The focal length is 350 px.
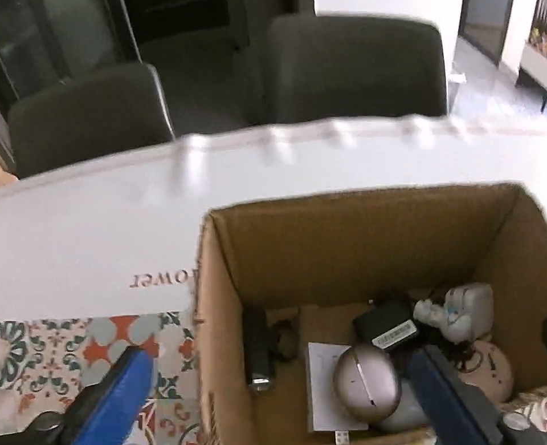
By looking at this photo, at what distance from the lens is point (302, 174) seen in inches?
18.40

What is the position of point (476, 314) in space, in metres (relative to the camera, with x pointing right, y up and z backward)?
(0.170, -0.073, -0.251)

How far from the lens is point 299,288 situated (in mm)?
298

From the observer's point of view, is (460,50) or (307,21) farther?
(460,50)

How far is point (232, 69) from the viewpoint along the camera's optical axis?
2.285 meters

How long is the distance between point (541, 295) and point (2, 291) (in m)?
0.624

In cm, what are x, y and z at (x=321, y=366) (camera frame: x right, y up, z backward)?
(3.8, -11.6, -26.5)

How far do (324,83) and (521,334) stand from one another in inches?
22.75

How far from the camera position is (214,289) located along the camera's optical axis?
8.32 inches

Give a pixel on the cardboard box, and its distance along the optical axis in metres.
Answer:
(376, 243), 0.255 metres

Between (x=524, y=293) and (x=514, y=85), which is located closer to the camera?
(x=524, y=293)

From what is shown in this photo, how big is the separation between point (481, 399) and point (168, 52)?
320.3 cm

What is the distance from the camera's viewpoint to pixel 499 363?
22.7cm

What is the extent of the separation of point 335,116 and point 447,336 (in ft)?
1.782

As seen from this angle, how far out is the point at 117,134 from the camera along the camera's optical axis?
57.3 cm

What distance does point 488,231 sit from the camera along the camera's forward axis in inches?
9.95

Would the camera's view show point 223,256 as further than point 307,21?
No

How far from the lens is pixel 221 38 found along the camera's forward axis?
9.102 feet
